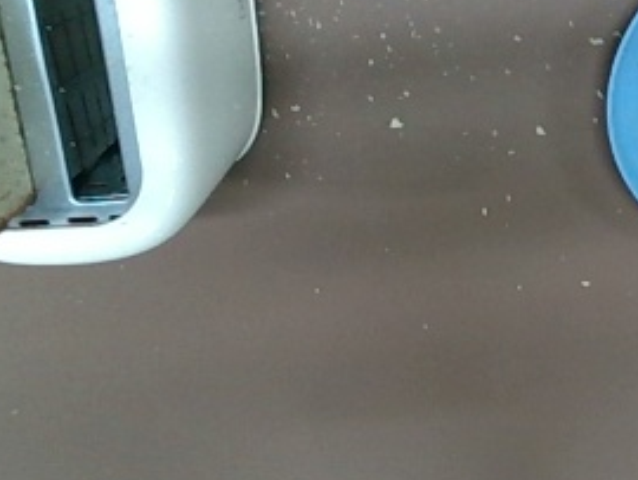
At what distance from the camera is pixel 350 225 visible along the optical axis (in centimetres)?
59.4

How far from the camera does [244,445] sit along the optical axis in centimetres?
67.1

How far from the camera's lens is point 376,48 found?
1.788 feet

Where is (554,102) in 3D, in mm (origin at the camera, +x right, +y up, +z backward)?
(144, 84, -544)

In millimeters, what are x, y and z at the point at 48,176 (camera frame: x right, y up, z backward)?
(-118, 30, -431)

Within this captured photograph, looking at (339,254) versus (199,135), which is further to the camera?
(339,254)

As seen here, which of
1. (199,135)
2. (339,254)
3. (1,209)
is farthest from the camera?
(339,254)

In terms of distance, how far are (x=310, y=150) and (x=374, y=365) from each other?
157 mm

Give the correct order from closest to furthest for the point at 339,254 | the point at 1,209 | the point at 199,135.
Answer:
the point at 1,209 < the point at 199,135 < the point at 339,254

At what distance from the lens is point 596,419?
0.63 m

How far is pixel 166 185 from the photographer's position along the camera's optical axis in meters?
0.42

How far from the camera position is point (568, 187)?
0.56m

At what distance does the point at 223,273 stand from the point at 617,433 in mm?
294

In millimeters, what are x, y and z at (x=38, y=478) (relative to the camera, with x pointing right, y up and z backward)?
(-194, -167, -703)

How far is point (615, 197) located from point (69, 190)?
32.5 cm

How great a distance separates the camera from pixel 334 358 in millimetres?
634

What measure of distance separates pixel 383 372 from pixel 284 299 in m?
0.09

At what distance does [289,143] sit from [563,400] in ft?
0.85

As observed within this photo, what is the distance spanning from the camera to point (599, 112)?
542 millimetres

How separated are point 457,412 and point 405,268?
0.379 ft

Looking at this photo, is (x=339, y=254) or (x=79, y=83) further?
(x=339, y=254)

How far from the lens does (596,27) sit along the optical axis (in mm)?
522
